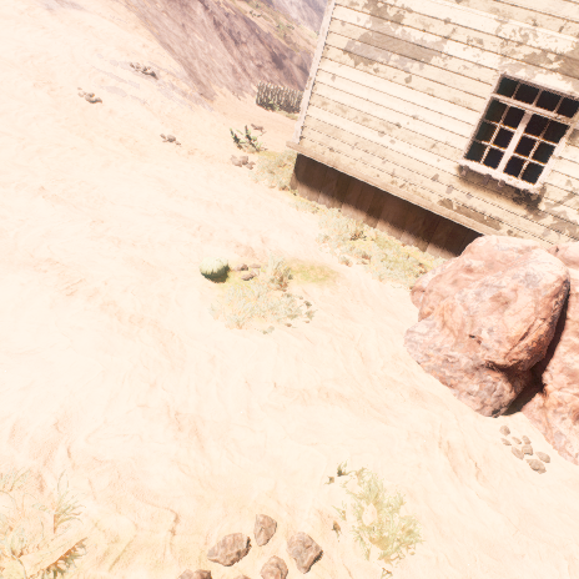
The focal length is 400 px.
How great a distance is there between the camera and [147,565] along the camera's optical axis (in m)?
2.34

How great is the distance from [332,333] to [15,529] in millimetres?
3206

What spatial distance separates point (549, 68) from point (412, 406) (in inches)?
221

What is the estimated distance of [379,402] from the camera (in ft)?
12.8

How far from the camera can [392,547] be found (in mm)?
2649

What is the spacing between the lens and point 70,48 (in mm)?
10588

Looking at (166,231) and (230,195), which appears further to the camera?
(230,195)

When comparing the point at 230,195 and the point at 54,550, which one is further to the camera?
the point at 230,195

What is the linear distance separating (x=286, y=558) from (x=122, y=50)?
522 inches

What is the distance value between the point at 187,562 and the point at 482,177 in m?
6.85

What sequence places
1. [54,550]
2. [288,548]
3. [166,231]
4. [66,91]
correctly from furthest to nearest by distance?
[66,91] → [166,231] → [288,548] → [54,550]

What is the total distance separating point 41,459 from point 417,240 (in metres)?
6.84

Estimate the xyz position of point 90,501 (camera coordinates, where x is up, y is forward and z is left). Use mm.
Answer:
(-1288, 2574, 1193)

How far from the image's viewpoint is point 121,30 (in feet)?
41.6

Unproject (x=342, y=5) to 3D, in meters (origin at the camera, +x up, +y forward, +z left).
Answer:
(5.07, 7.06, -0.98)

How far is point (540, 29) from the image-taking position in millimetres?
5645

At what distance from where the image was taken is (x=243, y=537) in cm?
252

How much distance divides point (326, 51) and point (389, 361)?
6.09m

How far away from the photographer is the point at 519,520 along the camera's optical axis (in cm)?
311

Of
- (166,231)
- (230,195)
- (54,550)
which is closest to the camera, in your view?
(54,550)

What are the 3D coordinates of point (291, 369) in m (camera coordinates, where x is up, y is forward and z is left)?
(-0.80, 4.00, -0.04)

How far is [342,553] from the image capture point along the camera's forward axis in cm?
262

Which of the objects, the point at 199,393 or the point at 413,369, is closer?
the point at 199,393
